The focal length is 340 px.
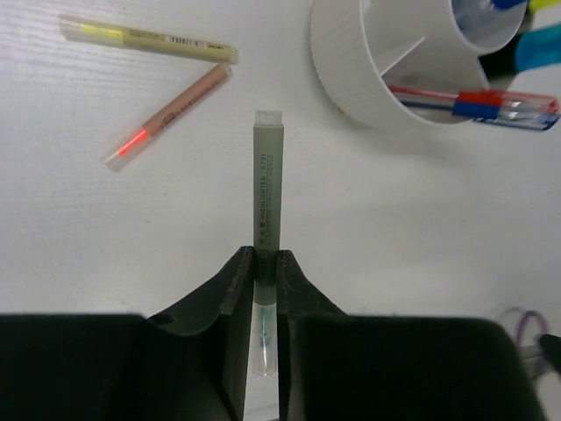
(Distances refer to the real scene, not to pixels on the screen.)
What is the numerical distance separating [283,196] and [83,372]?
276 mm

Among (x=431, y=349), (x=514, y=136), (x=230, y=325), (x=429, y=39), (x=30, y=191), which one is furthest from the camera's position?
(x=514, y=136)

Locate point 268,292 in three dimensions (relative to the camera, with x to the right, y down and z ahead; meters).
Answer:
(-0.004, 0.033, 0.147)

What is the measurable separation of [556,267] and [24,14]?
0.621 meters

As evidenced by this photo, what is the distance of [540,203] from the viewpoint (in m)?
0.421

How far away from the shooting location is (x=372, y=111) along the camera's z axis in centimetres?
25.0

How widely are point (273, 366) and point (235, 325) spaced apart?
0.294 ft

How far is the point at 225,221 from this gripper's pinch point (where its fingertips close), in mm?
147

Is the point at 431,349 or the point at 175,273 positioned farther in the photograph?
the point at 175,273

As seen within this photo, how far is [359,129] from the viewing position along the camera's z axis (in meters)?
0.317

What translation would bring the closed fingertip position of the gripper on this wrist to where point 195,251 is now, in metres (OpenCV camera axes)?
(-0.063, 0.013, 0.137)

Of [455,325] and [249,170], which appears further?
[249,170]

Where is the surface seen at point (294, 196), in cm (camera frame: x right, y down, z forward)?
(1.5, -1.8, 30.7)

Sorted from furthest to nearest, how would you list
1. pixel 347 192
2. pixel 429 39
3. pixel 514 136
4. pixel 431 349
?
pixel 514 136
pixel 347 192
pixel 429 39
pixel 431 349

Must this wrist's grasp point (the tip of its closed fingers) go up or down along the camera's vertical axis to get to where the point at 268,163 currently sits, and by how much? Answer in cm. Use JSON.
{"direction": "up", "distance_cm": 3.7}

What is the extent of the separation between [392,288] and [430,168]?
132 millimetres

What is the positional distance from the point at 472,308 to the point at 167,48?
1.406 ft

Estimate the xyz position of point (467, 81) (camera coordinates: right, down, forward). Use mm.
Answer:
(137, -97, 244)

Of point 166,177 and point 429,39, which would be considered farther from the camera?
point 166,177

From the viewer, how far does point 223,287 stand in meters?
0.098

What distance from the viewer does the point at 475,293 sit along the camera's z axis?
41.2 cm

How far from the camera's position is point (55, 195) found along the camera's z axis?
0.244m

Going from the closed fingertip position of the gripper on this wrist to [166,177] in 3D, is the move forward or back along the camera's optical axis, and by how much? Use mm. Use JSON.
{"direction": "forward", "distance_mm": 118}

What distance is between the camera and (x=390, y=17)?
23.0 cm

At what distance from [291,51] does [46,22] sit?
17.4 centimetres

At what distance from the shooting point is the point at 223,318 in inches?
2.96

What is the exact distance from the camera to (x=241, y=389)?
0.353 ft
